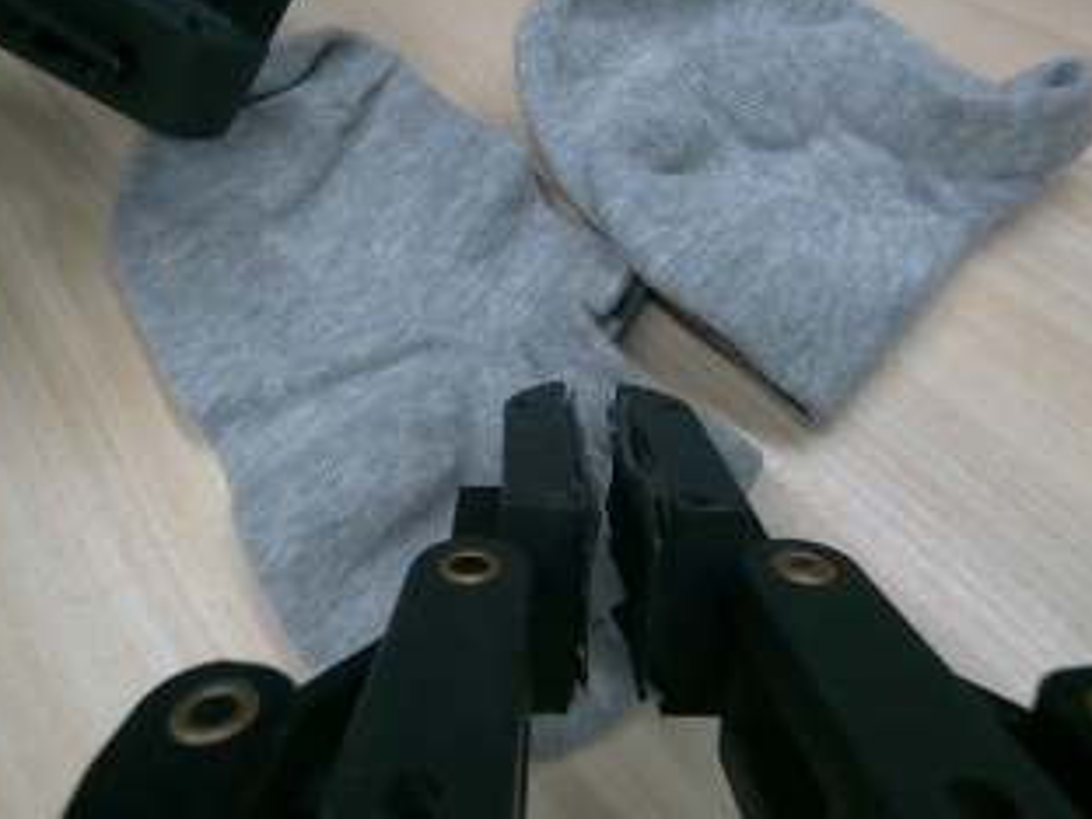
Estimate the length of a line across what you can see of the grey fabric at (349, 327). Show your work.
True span ≈ 7.3 cm
Edges: (196, 425), (545, 204)
Span in the image = √((545 - 196)² + (425 - 204)²) = 413 px
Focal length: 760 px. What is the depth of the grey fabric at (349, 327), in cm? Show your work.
Depth = focal length · true span / span in the image = 760 · 7.3 / 413 = 13.4 cm
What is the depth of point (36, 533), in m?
0.131
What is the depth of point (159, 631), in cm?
12.2
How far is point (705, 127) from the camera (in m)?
0.140
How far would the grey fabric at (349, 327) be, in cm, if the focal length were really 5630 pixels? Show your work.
Depth = focal length · true span / span in the image = 5630 · 7.3 / 413 = 99.5 cm
